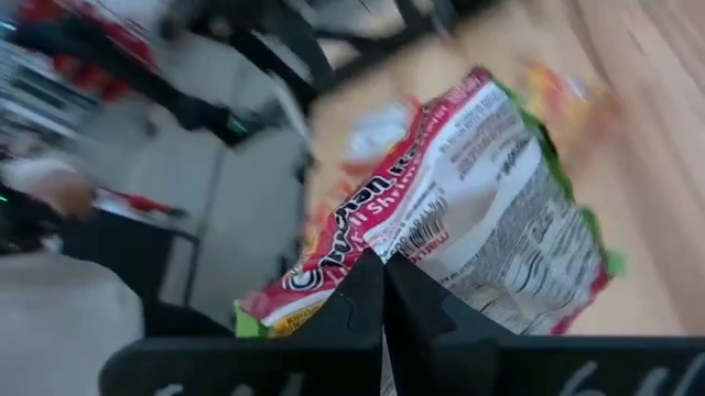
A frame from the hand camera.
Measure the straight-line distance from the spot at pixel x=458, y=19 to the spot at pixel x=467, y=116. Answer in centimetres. 59.2 cm
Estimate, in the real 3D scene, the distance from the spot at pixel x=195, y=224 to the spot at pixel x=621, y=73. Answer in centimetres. 242.6 cm
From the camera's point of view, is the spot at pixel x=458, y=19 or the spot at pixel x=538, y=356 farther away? the spot at pixel x=458, y=19
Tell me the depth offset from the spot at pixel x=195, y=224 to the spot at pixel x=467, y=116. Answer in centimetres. -228.1 cm
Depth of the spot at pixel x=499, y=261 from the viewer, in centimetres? 12.3 cm
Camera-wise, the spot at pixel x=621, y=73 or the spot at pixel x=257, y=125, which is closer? the spot at pixel x=621, y=73
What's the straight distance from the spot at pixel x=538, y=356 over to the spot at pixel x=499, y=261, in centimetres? 9.5 cm
